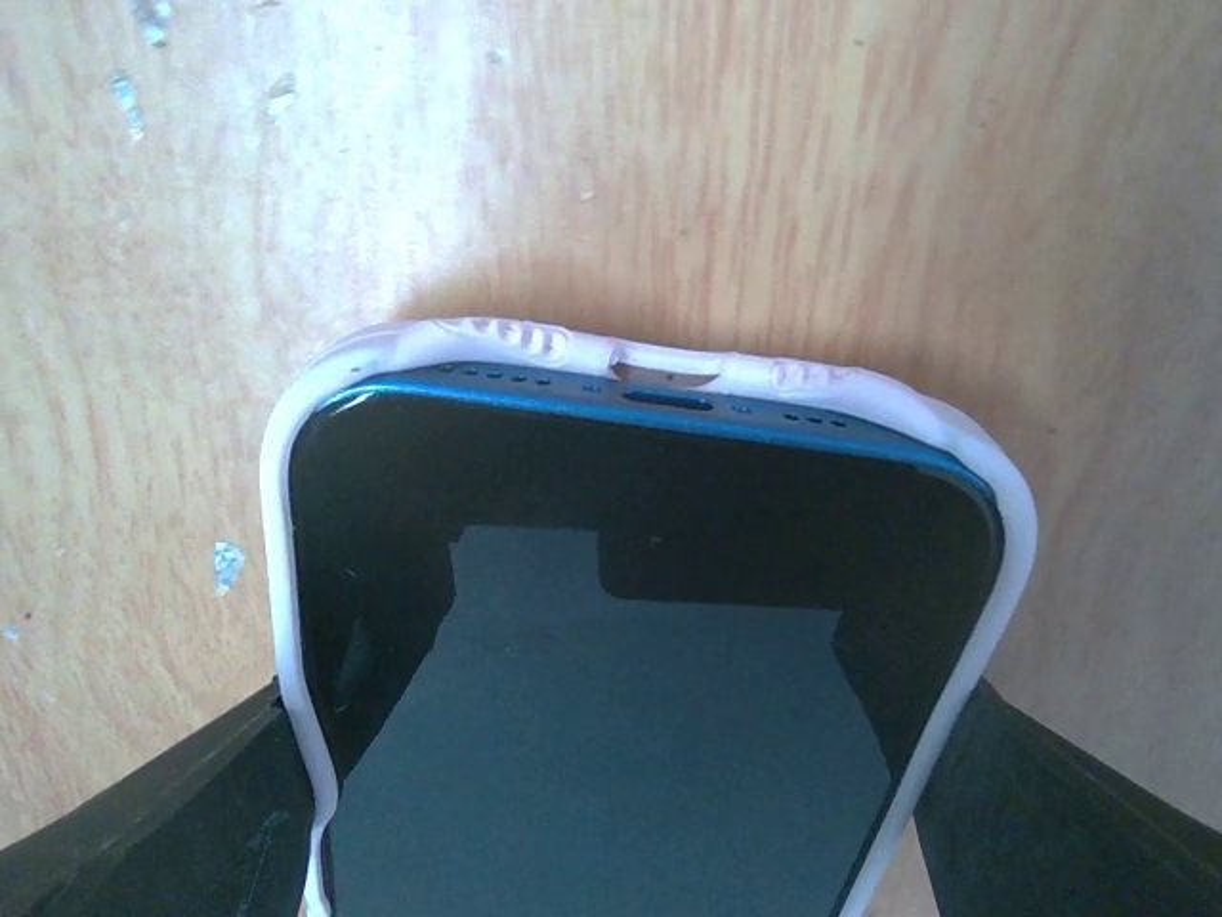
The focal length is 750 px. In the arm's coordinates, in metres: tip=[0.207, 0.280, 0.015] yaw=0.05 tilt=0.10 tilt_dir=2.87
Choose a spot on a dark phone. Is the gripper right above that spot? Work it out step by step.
Dark phone: at (634, 635)
Spot straight below the gripper: (610, 719)
Offset right in the image ≈ 0.004 m
Offset up in the image ≈ 0.017 m
Image right, in the arm's axes = (cos(yaw), sin(yaw)) = (cos(0.05), sin(0.05)) = (0.999, 0.050)
Image up, in the arm's axes = (-sin(yaw), cos(yaw)) = (-0.050, 0.999)
Move = offset right × image right + offset up × image up = 0.004 × (0.999, 0.050) + 0.017 × (-0.050, 0.999) = (0.003, 0.017) m
Goal = tip + move = (0.207, 0.280) + (0.003, 0.017) = (0.210, 0.297) m
Length of the move = √(0.003² + 0.017²) = 0.017 m
Lined up (within 0.02 m)? 0.017 < 0.02, so yes
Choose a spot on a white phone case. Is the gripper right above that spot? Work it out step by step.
White phone case: at (405, 344)
Spot straight below the gripper: (610, 719)
Offset right in the image ≈ -0.020 m
Offset up in the image ≈ 0.049 m
Image right, in the arm's axes = (cos(yaw), sin(yaw)) = (cos(0.05), sin(0.05)) = (0.999, 0.050)
Image up, in the arm's axes = (-sin(yaw), cos(yaw)) = (-0.050, 0.999)
Move = offset right × image right + offset up × image up = -0.020 × (0.999, 0.050) + 0.049 × (-0.050, 0.999) = (-0.022, 0.048) m
Goal = tip + move = (0.207, 0.280) + (-0.022, 0.048) = (0.185, 0.328) m
Length of the move = √((-0.022)² + 0.048²) = 0.053 m
Lined up (within 0.02 m)? 0.053 ≥ 0.02, so no
